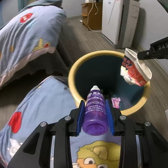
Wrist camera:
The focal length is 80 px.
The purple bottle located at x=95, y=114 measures 0.027 meters across.
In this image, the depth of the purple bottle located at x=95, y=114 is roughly 0.089 meters.
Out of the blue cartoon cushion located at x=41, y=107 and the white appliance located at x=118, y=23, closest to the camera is the blue cartoon cushion.
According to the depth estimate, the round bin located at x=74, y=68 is 0.262 meters from the camera.
